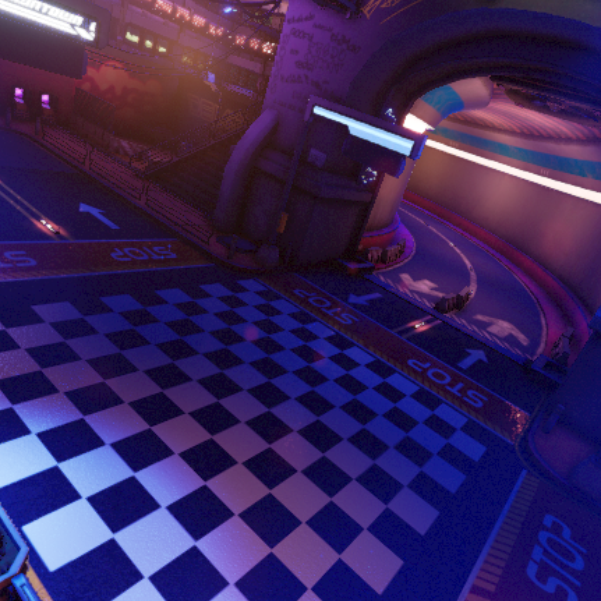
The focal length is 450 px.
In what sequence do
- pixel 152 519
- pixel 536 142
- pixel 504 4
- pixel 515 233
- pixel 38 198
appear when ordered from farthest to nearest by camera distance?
1. pixel 515 233
2. pixel 536 142
3. pixel 38 198
4. pixel 504 4
5. pixel 152 519

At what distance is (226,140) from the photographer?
30230mm

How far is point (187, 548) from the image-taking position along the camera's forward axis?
7467 mm

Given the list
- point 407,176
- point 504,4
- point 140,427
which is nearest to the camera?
point 140,427

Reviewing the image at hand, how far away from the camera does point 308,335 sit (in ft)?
51.4

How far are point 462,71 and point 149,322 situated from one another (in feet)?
58.5

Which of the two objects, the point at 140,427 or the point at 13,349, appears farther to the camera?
the point at 13,349

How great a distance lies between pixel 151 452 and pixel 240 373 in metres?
3.73

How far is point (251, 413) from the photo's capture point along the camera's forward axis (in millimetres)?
11007

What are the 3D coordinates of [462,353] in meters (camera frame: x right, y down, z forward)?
(6.88, 2.24, 18.30)

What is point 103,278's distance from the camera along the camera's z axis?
15.1 meters

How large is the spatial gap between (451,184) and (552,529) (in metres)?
51.5

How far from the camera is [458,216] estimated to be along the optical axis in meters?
53.2

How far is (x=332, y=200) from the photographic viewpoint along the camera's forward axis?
2117 centimetres

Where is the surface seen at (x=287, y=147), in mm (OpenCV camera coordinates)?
(-513, -7283, 21440)

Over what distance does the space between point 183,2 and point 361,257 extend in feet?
86.2

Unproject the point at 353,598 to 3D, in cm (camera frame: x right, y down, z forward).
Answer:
(91, 502, 738)

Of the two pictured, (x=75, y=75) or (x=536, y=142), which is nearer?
(x=75, y=75)

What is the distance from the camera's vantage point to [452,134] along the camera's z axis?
54.7 m

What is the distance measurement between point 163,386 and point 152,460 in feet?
7.77

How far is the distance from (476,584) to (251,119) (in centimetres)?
2981

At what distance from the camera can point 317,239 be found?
2177cm

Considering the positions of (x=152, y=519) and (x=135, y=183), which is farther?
(x=135, y=183)
